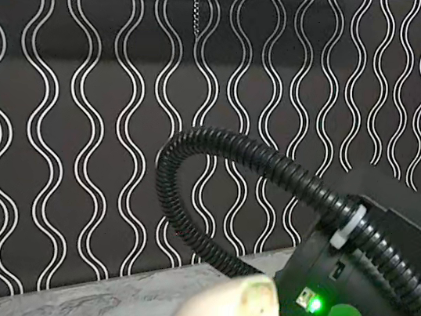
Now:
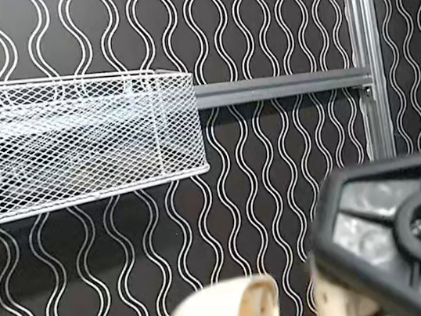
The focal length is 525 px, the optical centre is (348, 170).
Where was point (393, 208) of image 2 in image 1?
moved
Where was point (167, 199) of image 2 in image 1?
[355, 18]
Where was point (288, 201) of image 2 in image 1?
out of view
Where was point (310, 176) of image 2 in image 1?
out of view
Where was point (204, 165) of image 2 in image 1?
out of view
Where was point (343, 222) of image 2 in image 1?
moved
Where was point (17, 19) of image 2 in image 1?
out of view
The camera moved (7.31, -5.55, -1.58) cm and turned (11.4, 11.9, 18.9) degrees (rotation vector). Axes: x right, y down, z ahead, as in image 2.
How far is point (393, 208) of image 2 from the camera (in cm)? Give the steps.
Match in image 1: it moved, so can't triangulate
Depth ≈ 8.6 cm
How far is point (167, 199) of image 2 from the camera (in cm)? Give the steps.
Match in image 1: (355, 18)
Lens distortion: small, but non-square pixels can throw off triangulation
Depth ≈ 71.2 cm
